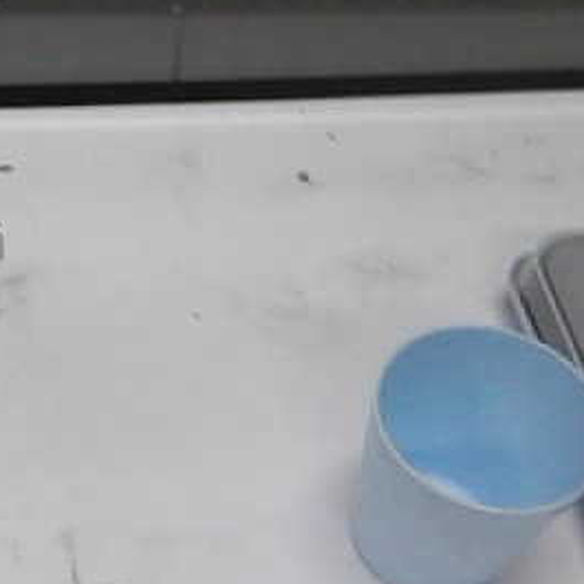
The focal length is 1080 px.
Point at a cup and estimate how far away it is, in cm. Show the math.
Pixel: (488, 439)
Edges: (358, 546), (561, 357)
Span in the image = sqrt((561 - 358)**2 + (546 - 357)**2) = 277 px
Actual span ~ 9.7 cm
Depth = focal length * actual span / span in the image = 1080 * 9.7 / 277 = 37.8 cm
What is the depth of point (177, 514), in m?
0.415
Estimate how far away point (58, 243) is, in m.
0.496
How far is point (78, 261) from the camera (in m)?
0.490
